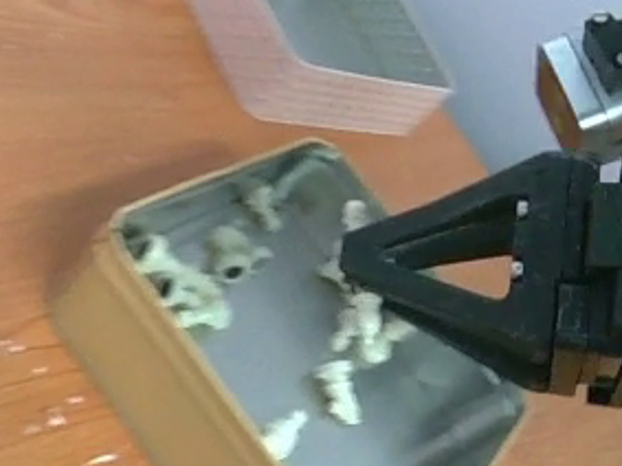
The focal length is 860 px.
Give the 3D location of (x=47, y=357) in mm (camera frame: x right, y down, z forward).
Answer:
(-108, 51, 340)

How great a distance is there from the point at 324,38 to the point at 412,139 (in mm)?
101

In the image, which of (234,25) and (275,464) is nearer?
(275,464)

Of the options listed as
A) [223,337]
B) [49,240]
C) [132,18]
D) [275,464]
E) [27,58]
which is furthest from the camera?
[132,18]

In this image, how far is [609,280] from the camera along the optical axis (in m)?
0.26

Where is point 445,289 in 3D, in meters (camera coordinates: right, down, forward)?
(0.043, 0.019, 0.288)

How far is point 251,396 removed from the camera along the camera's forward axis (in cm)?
39.8

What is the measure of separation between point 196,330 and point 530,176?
17.7 centimetres

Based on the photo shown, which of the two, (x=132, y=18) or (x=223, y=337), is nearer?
(x=223, y=337)

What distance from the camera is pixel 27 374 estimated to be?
1.079ft

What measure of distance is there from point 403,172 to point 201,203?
232mm

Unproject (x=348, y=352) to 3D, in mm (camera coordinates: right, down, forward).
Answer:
(19, 64, 460)

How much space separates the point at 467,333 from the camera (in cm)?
30.8

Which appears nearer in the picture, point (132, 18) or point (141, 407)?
point (141, 407)

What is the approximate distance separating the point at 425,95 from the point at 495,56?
0.622ft

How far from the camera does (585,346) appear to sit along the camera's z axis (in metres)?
0.26

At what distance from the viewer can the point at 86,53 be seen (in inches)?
18.54

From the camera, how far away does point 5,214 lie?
36.9 cm

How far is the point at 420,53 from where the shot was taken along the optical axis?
0.65 m

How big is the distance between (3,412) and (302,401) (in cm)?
15.4

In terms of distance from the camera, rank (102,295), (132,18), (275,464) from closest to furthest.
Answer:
1. (275,464)
2. (102,295)
3. (132,18)

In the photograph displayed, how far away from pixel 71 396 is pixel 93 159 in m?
0.14

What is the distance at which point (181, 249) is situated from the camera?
1.386ft
